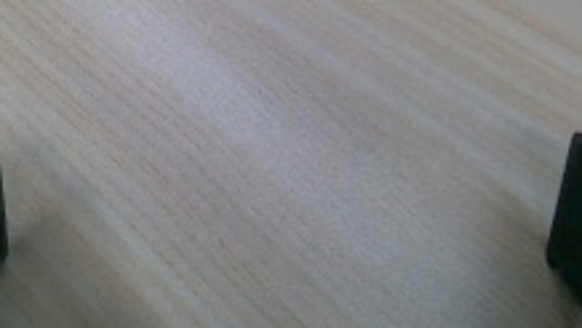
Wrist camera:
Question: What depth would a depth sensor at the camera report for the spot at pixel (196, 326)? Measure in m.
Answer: 0.094

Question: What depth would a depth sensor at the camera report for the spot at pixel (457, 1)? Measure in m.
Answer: 0.125

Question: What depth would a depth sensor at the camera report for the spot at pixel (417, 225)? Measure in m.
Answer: 0.105

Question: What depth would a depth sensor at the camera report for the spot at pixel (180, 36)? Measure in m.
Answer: 0.114

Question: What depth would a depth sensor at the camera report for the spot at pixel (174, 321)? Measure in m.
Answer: 0.094

